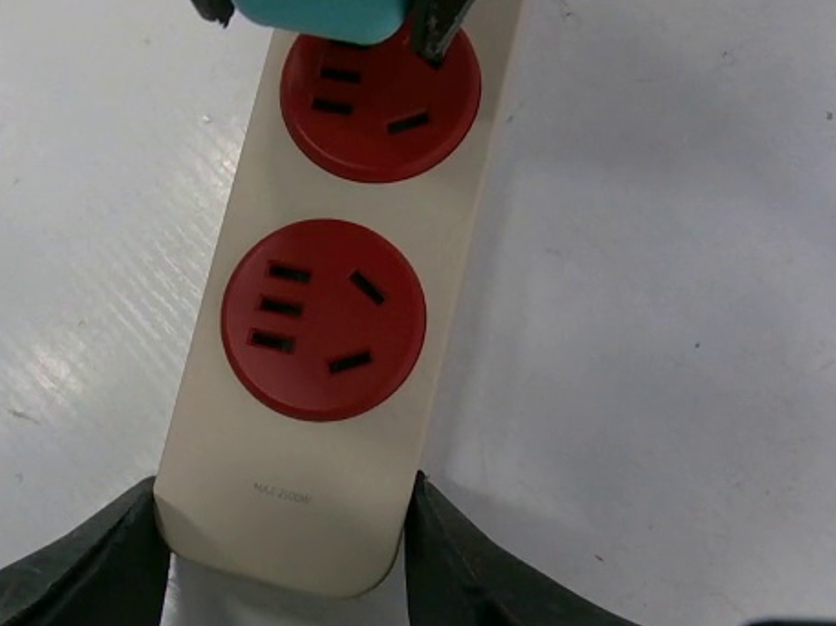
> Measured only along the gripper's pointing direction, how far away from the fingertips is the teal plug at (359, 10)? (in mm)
21 mm.
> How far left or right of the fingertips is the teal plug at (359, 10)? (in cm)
Right: 1.2 cm.
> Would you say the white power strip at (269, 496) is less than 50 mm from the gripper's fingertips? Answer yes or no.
Yes.
